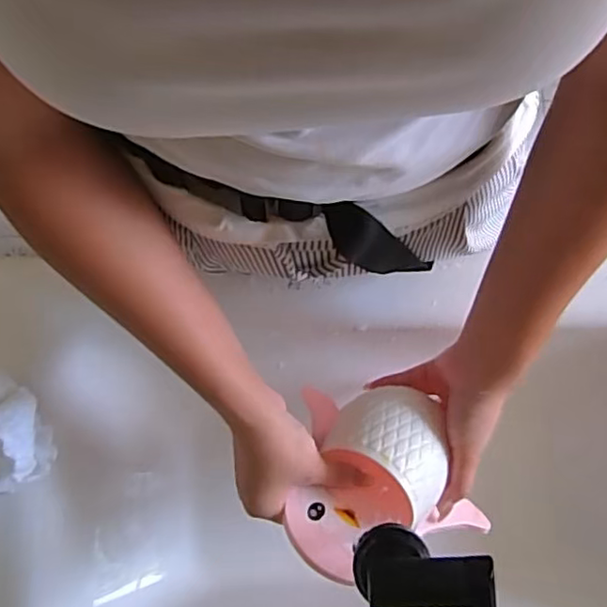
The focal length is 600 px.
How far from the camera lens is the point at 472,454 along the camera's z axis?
46.1 cm

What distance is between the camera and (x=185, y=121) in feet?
0.719

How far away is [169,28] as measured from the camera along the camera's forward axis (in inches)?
7.36

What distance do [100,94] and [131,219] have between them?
0.166 meters

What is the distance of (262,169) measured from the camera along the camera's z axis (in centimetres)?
31.2

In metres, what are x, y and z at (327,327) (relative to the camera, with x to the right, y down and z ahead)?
(0.024, 0.021, 0.541)

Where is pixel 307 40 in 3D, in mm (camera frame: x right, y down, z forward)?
(2, -83, 188)

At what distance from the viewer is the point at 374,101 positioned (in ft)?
0.664

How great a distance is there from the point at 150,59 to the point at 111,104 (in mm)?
29

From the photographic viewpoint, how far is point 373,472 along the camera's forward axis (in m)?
0.496

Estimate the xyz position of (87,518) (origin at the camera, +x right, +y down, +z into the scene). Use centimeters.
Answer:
(-18.8, 18.9, 55.4)

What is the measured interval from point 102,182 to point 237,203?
0.080 m

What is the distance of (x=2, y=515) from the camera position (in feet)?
1.730

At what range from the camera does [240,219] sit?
1.241 feet

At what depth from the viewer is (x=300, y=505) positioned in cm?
46.4

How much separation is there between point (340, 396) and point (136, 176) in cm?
26.7
